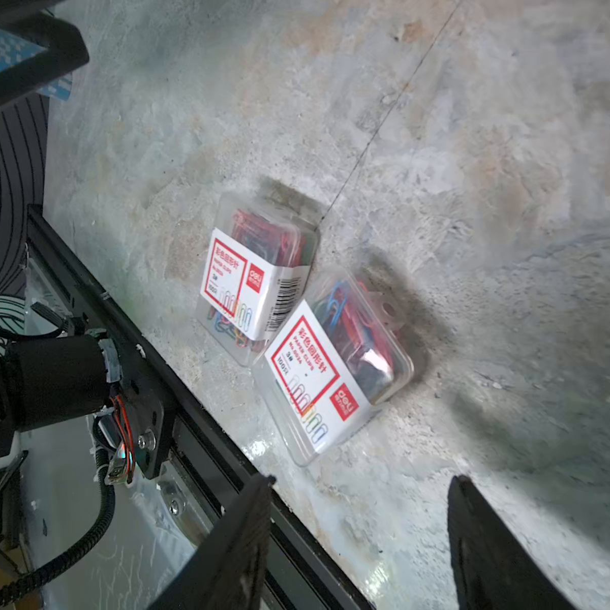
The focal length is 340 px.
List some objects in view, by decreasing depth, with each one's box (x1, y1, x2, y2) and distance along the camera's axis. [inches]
clear plastic paperclip box: [196, 193, 318, 367], 6.3 in
clear plastic paperclip box: [252, 266, 413, 466], 5.3 in

